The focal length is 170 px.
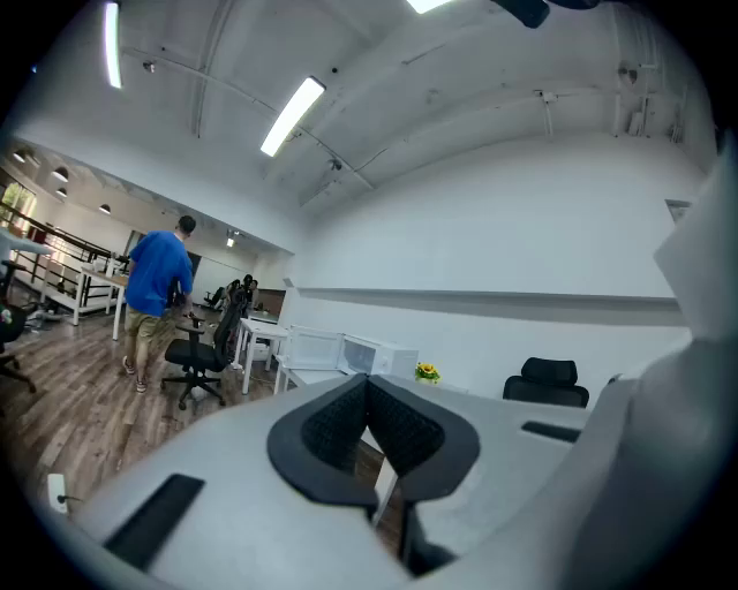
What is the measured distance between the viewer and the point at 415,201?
181.9cm

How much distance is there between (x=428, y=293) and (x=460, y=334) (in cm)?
46.7

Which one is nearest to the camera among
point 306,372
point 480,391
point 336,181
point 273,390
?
point 306,372

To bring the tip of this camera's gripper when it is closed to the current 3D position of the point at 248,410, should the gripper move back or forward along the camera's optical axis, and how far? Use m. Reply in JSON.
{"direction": "back", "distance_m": 0.051}

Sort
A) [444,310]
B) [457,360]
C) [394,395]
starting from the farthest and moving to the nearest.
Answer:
1. [444,310]
2. [457,360]
3. [394,395]

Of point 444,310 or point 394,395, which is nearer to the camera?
point 394,395

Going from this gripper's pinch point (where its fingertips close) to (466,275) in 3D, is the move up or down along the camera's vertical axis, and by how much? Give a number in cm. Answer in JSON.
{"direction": "up", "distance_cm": 18.9}

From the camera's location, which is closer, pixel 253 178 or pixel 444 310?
pixel 444 310

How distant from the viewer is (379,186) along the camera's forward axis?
2.37 metres

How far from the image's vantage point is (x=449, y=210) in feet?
4.95

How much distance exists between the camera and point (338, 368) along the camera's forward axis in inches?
43.92

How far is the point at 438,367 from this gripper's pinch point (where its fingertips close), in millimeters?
1505

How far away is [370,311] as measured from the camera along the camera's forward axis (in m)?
2.04

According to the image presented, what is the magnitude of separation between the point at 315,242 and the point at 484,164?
9.500 feet

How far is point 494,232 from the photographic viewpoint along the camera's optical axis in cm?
119.3

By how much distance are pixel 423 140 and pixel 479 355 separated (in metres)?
2.28

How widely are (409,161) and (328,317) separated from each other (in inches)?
96.02

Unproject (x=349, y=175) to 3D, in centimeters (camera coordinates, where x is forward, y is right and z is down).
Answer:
(230.9, -27.9, -175.5)

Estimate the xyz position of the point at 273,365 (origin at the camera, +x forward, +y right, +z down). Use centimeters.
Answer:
(281.7, -172.6, 133.0)

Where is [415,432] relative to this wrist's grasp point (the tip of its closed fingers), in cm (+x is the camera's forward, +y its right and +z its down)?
(-4.4, 1.4, 1.1)

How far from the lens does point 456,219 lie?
1.44m

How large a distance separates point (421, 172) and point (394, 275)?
1.42 metres

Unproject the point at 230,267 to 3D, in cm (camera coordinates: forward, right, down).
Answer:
(458.4, -432.4, -78.7)

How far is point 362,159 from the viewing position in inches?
79.80

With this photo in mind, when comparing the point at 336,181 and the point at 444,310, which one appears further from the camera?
the point at 336,181

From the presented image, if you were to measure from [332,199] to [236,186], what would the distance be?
174.9cm

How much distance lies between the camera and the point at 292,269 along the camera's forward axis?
324.4cm
